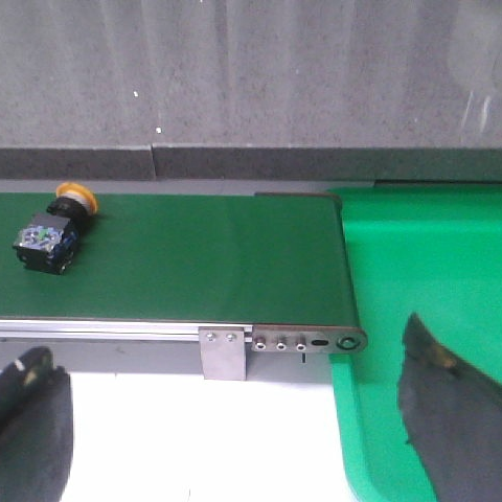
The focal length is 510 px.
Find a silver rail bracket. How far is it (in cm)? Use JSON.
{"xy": [222, 344], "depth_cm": 37.9}
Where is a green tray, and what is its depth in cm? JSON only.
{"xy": [464, 256], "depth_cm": 50.6}
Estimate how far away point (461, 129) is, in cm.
50.3
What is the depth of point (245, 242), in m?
0.43
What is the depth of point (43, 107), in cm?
56.4
